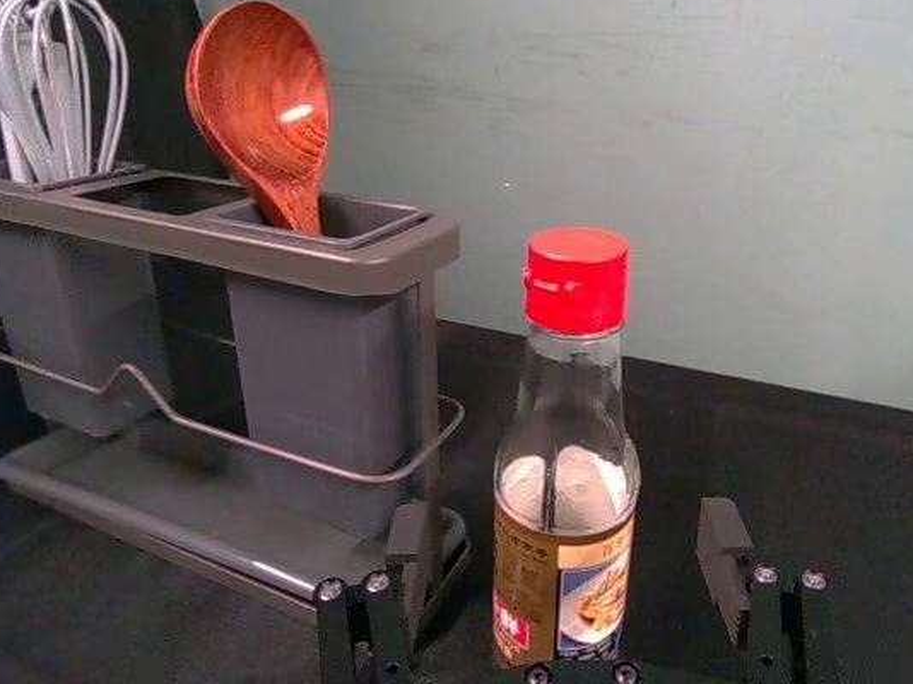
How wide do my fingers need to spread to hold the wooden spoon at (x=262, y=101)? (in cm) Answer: 5.2 cm
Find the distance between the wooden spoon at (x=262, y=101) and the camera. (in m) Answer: 0.260 m
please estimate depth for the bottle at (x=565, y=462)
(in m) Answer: 0.199 m
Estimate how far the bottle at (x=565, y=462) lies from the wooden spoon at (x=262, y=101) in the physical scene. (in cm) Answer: 17.8 cm
